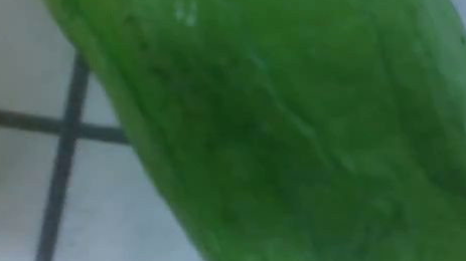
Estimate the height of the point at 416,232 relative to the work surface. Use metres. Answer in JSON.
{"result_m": 0.038}

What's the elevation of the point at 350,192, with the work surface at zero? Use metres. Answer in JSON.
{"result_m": 0.037}

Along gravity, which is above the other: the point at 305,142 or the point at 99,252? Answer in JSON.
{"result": "point at 305,142"}

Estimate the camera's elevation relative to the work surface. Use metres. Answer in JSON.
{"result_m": 0.134}

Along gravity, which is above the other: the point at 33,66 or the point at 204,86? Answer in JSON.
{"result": "point at 204,86"}

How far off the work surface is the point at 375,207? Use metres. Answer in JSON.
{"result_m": 0.038}

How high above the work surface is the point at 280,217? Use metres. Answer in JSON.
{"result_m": 0.035}

